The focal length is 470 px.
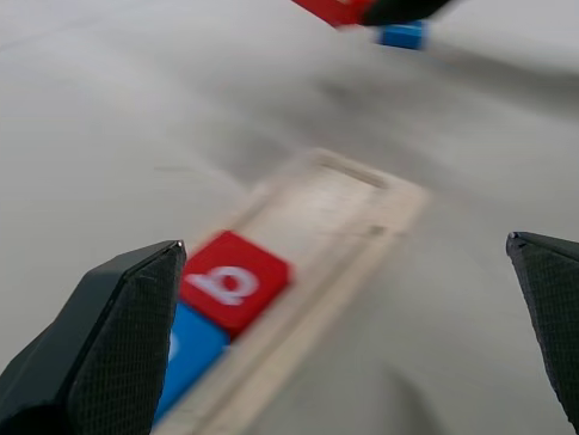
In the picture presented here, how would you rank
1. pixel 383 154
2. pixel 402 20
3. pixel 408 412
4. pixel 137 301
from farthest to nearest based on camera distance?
pixel 383 154
pixel 402 20
pixel 408 412
pixel 137 301

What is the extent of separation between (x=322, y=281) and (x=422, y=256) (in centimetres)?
4.0

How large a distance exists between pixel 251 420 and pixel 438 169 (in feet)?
0.470

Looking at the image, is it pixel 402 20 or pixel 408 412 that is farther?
pixel 402 20

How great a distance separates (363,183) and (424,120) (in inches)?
2.69

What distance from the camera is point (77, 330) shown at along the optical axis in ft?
0.210

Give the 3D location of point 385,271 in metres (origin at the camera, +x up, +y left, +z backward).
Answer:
(-0.020, -0.035, -0.169)

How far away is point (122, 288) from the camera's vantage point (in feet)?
0.238

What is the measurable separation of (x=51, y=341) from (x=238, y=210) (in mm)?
133

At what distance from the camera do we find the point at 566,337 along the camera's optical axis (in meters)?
0.079

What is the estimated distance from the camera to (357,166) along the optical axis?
213mm

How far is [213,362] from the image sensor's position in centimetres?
13.6

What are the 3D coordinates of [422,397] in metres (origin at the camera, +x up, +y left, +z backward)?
(-0.051, -0.038, -0.130)

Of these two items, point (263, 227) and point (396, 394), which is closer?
point (396, 394)

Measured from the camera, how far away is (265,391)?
0.431 ft

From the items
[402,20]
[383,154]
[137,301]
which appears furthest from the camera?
[383,154]

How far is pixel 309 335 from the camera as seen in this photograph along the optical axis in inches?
5.76

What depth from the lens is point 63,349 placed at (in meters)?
0.061

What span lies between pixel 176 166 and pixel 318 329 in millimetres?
109

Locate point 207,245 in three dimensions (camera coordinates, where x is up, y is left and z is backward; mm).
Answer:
(-10, 29, -167)

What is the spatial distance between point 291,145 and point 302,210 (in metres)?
0.050

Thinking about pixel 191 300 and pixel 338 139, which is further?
pixel 338 139

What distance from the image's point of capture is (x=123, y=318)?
70 mm
